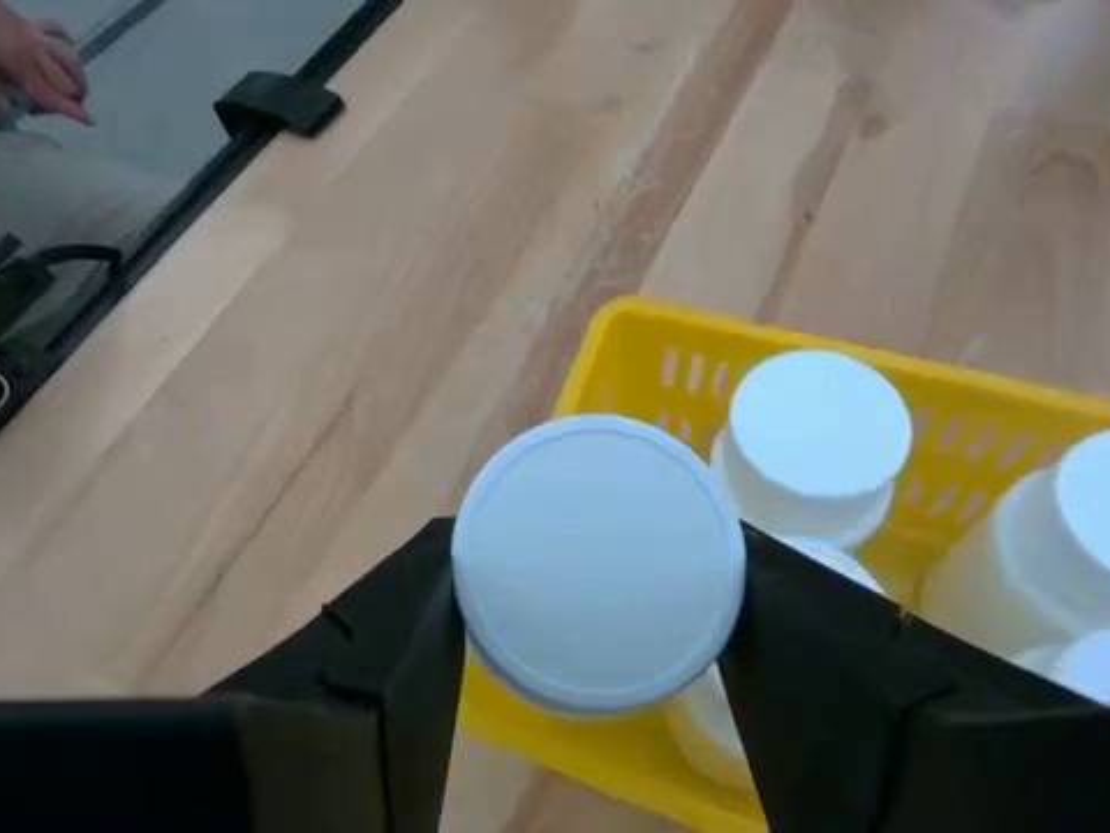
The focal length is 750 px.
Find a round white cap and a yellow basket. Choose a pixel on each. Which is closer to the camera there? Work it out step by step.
Round white cap: pixel (595, 547), depth ≈ 9.6 cm
Yellow basket: pixel (662, 362), depth ≈ 20.1 cm
Compare the depths: 9.6 < 20.1
Answer: round white cap
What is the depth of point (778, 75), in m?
0.323
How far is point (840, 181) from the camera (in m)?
0.287
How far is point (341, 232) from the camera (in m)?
0.304
